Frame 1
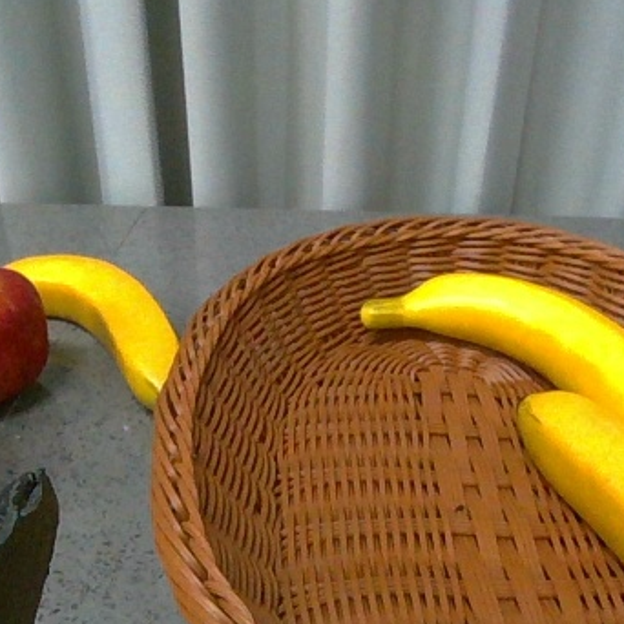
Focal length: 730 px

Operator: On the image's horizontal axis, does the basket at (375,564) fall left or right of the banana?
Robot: right
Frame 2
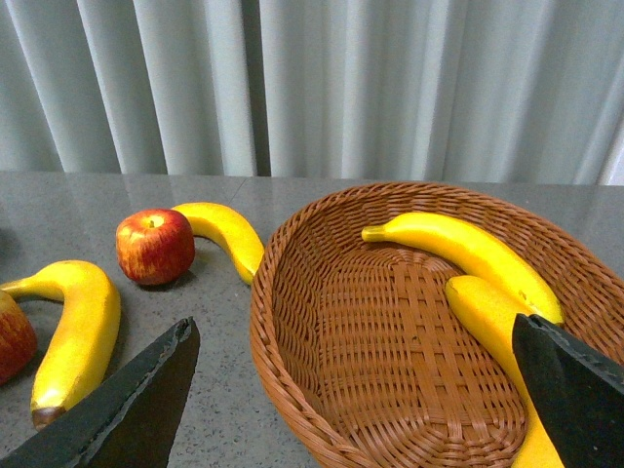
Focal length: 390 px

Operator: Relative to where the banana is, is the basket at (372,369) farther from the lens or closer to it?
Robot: closer
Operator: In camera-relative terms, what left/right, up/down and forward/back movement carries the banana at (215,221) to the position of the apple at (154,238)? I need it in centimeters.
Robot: 3.8 to the left; 1.8 down; 7.1 back
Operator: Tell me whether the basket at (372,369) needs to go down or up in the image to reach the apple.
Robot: up
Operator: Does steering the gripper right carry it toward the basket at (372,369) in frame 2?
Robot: Yes
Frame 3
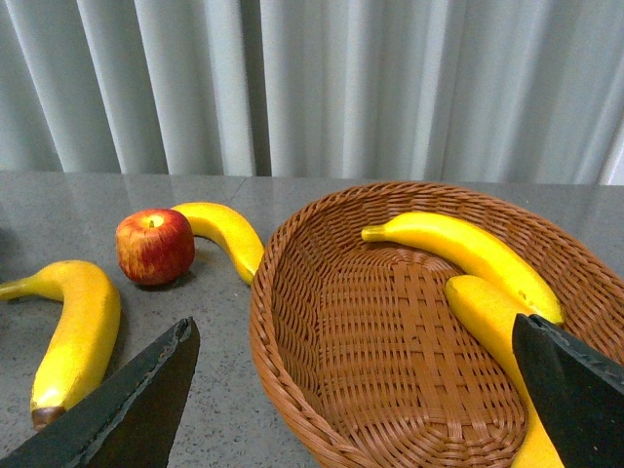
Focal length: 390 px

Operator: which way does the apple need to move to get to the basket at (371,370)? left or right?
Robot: right
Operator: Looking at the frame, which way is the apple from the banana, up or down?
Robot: up
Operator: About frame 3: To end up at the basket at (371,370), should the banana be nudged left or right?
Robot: right
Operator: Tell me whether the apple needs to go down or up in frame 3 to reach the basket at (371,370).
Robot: down
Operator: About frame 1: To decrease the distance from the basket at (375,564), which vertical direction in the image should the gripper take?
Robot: down
